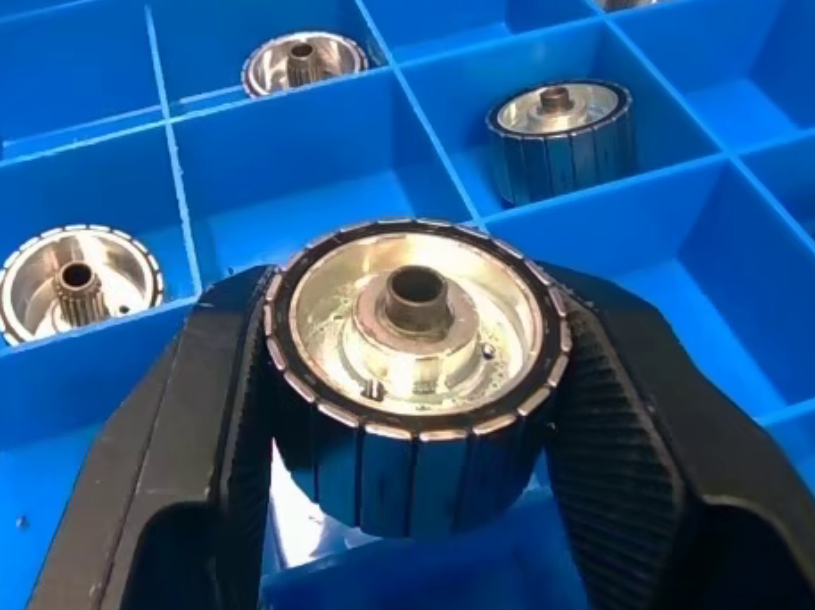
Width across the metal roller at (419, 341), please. About 1.3 inches
